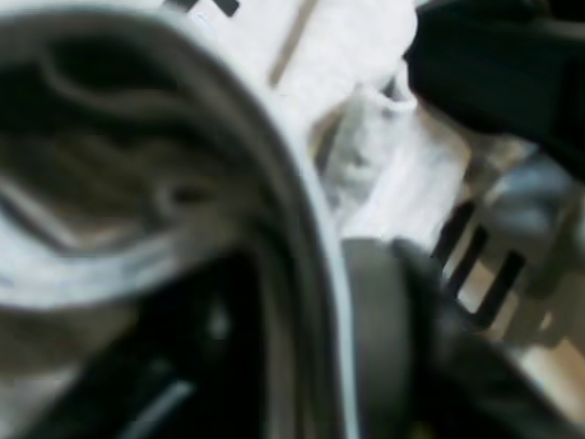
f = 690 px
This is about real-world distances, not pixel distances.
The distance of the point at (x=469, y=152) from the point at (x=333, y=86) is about 6.4 centimeters.
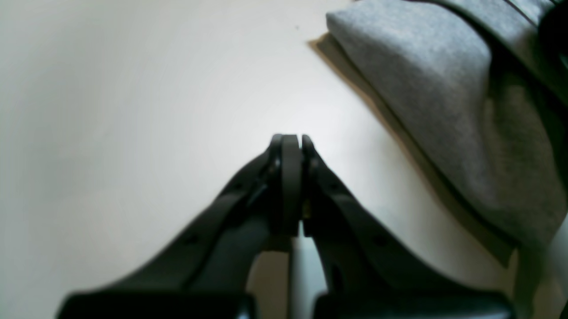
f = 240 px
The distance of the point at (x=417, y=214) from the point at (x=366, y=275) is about 9.6 centimeters.
